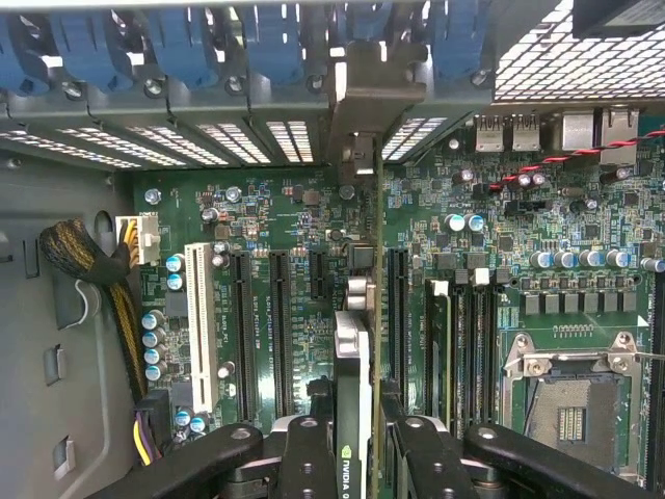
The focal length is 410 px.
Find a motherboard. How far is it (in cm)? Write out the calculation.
Location: (517, 290)
Opposite edges: (142, 272), (651, 311)
Span in the image = √((651 - 142)² + (311 - 272)²) = 510 px
Physical span ≈ 27.3 cm
Distance from the camera = focal length × physical span / span in the image = 410 × 27.3 / 510 = 21.9 cm
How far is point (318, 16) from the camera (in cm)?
9.4
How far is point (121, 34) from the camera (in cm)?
9.3
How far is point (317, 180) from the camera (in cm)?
21.1
